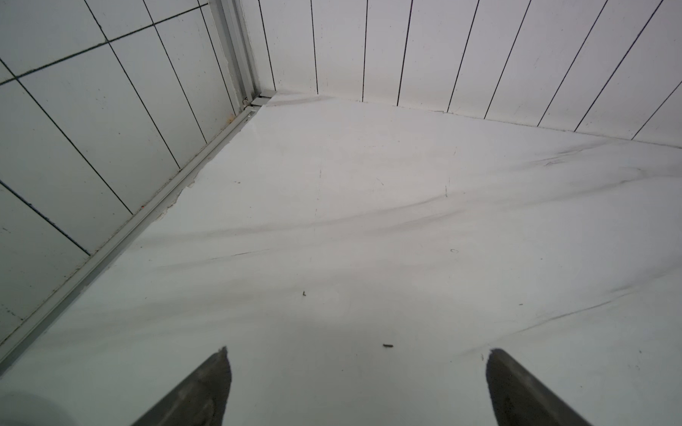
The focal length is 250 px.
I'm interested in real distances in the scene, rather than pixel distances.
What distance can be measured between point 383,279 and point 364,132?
201 mm

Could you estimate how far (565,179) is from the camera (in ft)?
0.892

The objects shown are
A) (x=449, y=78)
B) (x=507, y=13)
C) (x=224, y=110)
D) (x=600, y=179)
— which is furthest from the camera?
(x=224, y=110)

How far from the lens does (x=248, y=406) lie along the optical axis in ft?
0.465

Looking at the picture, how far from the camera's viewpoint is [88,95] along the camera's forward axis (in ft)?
0.782

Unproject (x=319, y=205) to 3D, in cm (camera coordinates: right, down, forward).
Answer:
(-1.9, -0.6, 24.0)

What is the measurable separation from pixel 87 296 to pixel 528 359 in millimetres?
299

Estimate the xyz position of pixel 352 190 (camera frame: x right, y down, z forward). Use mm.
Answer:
(12, -21, 254)

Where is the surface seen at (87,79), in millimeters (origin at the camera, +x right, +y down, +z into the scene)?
(-228, -112, 236)

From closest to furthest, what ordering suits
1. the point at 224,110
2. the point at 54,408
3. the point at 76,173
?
the point at 54,408 → the point at 76,173 → the point at 224,110

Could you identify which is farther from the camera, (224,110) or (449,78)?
(224,110)

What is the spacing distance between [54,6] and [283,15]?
0.235 metres

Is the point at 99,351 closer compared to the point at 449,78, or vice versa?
the point at 99,351

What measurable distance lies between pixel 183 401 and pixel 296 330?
9.9cm

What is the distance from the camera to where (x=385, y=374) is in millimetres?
152

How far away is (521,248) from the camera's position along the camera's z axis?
212 millimetres

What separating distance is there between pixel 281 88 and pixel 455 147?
0.289 m

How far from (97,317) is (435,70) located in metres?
0.426

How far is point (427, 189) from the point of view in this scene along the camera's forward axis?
0.257m

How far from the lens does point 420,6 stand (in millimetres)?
315

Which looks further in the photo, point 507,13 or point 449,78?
point 449,78

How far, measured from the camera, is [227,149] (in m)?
0.306

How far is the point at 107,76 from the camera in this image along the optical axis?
25.0 centimetres
